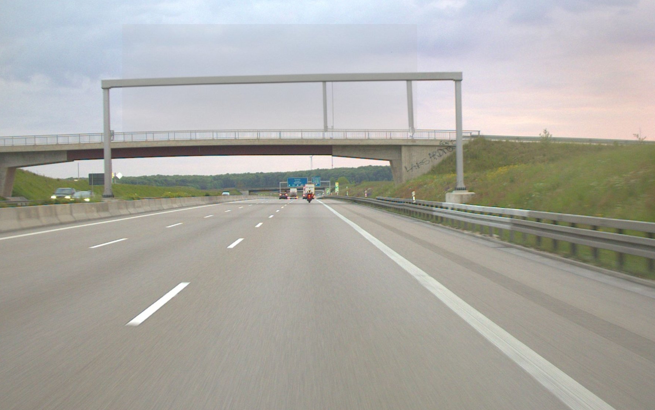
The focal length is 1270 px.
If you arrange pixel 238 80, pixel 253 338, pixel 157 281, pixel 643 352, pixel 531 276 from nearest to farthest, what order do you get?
pixel 643 352, pixel 253 338, pixel 157 281, pixel 531 276, pixel 238 80

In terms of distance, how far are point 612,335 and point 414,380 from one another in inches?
154

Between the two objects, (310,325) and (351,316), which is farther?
(351,316)

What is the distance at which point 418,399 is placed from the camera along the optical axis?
364 inches

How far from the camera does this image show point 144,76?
73.0m

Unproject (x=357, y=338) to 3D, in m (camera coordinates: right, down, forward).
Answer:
(0.30, 1.34, 12.84)

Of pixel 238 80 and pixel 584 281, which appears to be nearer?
pixel 584 281

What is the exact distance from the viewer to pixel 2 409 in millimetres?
8694

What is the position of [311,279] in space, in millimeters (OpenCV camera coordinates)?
(-256, 1209, 20711)

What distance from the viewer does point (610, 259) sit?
24.7m

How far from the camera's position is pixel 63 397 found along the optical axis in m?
9.21

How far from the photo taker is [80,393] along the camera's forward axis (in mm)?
9371

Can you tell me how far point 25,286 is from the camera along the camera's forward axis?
19508 mm

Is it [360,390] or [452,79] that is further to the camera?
[452,79]

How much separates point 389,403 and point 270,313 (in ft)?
21.1

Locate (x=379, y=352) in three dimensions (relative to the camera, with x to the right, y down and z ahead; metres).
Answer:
(0.49, 1.36, 11.81)

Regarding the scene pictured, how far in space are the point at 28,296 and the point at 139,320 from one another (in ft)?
12.6

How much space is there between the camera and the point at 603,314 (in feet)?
50.5

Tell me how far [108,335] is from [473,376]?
434cm

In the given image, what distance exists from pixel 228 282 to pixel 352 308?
4703mm

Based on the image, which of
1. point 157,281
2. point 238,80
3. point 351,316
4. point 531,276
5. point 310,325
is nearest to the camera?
point 310,325

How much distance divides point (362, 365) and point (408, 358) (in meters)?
0.59

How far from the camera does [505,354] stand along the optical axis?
1167 cm
